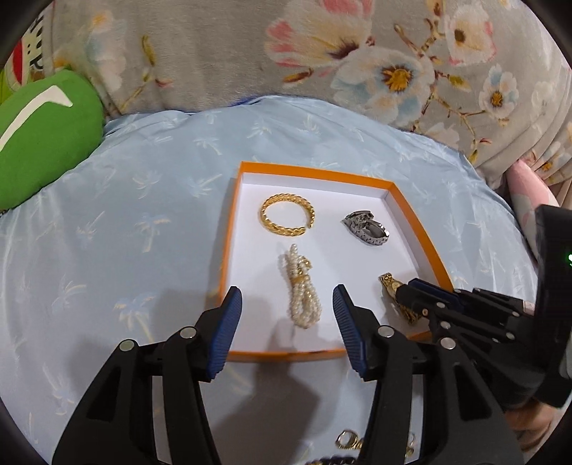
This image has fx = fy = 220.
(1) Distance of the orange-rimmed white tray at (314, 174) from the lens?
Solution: 10.3 in.
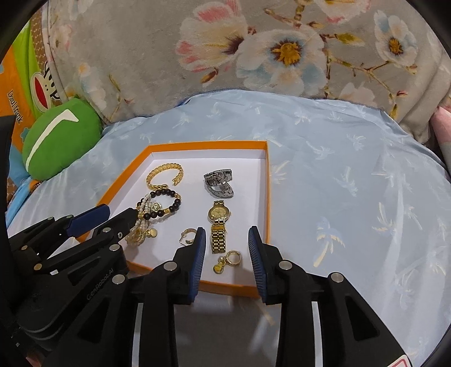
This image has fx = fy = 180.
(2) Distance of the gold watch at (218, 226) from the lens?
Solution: 6.8 in.
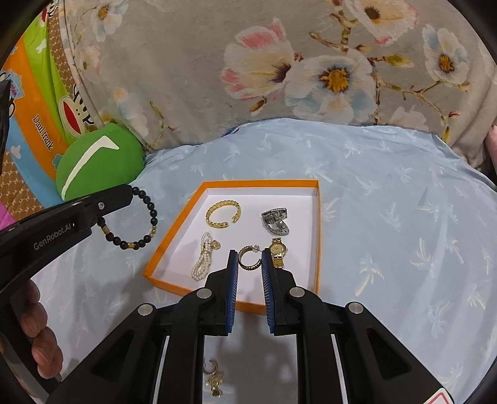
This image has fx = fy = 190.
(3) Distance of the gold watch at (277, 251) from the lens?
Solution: 9.2 in.
